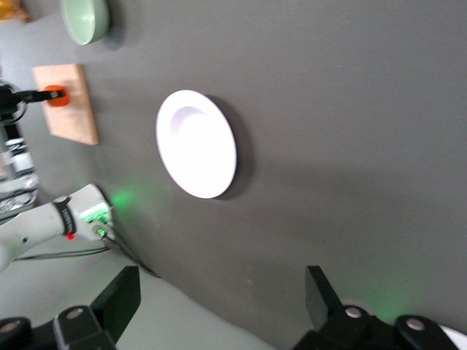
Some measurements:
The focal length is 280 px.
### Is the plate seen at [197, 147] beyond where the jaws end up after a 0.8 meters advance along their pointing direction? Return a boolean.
False

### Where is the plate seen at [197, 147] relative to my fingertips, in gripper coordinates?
0.065 meters left / 0.069 meters up / 0.438 meters forward

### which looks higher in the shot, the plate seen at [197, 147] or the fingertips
The plate seen at [197, 147]

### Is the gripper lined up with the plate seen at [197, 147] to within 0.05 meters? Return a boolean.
False

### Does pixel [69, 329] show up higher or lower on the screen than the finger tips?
Lower

